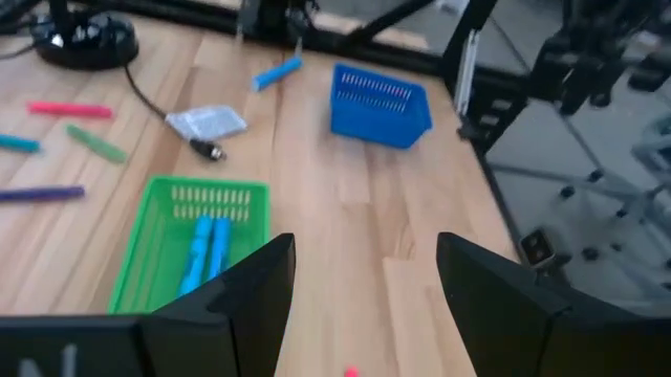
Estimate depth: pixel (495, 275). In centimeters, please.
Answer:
7.5 cm
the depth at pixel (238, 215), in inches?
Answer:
14.5 in
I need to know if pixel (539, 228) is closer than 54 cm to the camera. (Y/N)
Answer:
Y
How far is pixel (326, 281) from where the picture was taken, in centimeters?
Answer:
36.2 cm
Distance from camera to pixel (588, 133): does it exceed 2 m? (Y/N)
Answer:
Y
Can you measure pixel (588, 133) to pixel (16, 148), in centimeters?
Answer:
325.2 cm
